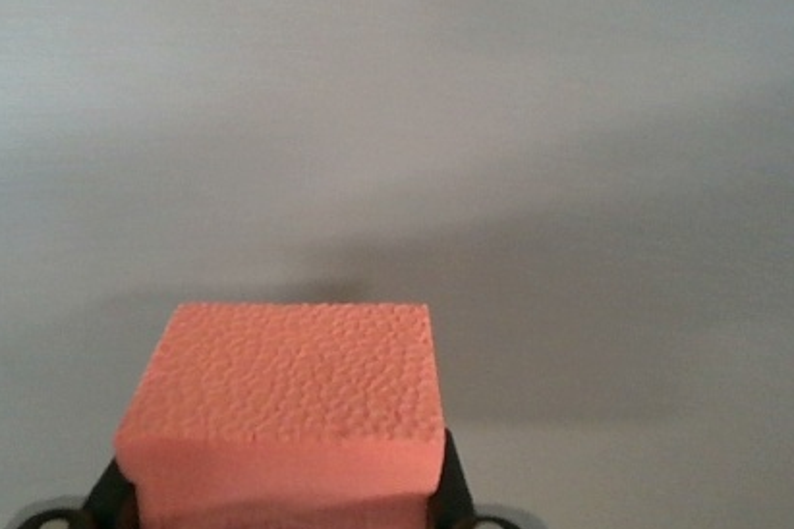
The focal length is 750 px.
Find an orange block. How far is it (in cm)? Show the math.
Pixel: (279, 443)
Edge pixels: (136, 483), (435, 483)
Span in pixels = 435 - 136 = 299 px
Actual span ≈ 5.1 cm
Depth = focal length * actual span / span in pixels = 750 * 5.1 / 299 = 12.8 cm
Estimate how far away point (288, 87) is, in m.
0.213
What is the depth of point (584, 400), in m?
0.229
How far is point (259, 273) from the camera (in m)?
0.228
